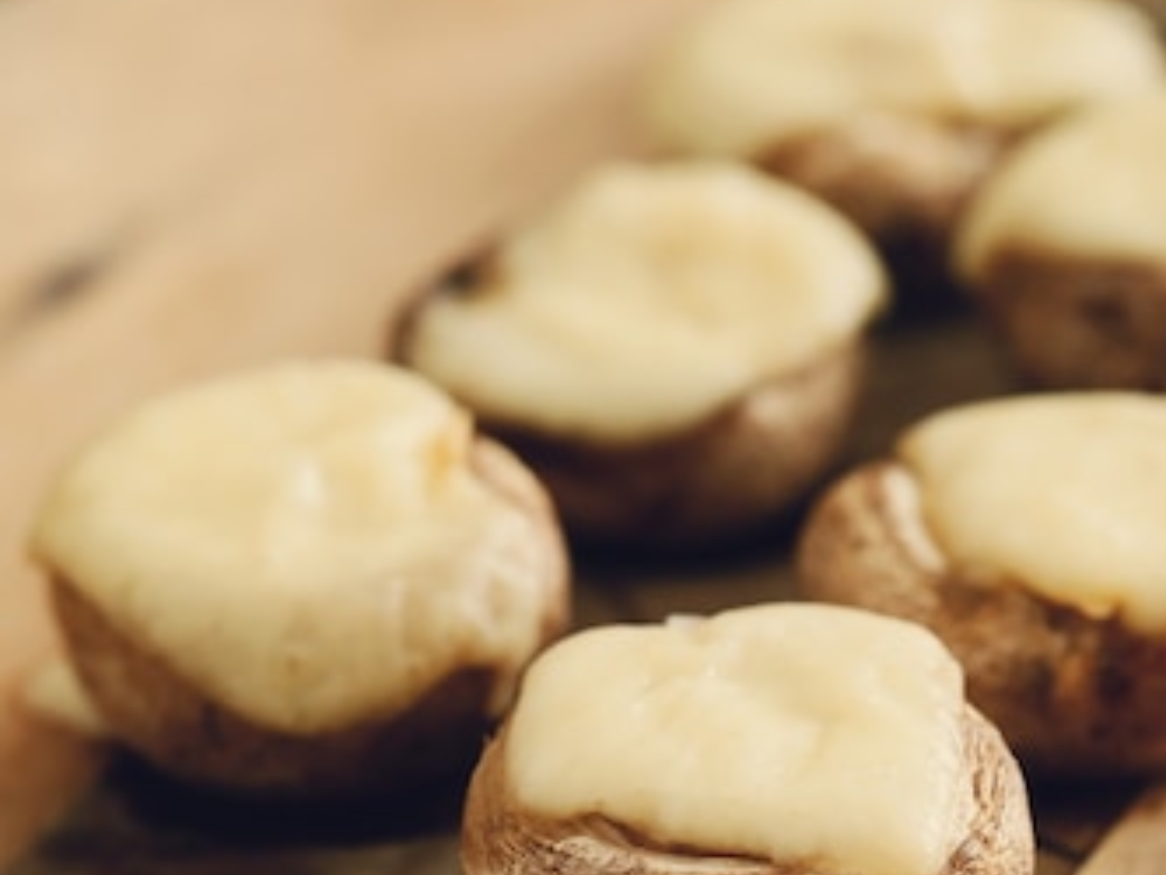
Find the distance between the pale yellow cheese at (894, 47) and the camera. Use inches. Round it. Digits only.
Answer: 20
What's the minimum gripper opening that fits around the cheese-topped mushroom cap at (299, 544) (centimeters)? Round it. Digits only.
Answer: 4
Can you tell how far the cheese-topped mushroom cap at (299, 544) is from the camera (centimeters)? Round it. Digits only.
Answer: 41
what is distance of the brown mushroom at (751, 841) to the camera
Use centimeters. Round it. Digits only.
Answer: 37
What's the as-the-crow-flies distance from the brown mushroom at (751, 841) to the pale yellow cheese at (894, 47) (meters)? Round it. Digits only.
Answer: 0.15
